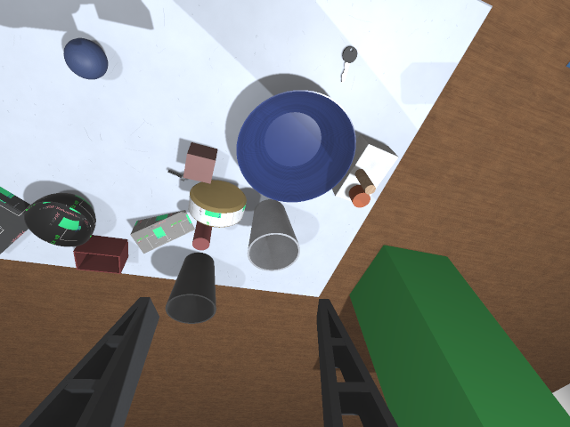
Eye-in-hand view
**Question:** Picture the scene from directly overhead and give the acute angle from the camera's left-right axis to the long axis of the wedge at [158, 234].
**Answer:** around 11 degrees

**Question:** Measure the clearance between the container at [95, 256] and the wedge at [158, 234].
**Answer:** around 3.5 cm

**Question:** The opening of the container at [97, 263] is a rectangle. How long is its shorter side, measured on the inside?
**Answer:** around 4.1 cm

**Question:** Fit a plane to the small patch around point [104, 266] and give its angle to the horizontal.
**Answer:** around 89 degrees

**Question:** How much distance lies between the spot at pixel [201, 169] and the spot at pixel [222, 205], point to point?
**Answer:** around 6.0 cm

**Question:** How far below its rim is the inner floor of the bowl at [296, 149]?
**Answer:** around 4.3 cm

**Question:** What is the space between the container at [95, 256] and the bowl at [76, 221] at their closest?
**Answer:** around 1.4 cm

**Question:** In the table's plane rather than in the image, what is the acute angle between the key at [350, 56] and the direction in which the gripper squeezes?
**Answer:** around 70 degrees

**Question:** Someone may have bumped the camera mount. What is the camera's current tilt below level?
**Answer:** around 53 degrees

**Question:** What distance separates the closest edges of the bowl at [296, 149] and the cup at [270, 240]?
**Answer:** around 2.3 cm

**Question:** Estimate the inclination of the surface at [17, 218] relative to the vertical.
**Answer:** around 90 degrees

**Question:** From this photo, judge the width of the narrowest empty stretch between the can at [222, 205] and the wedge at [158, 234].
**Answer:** around 4.7 cm

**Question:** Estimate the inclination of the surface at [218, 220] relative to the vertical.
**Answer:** around 84 degrees

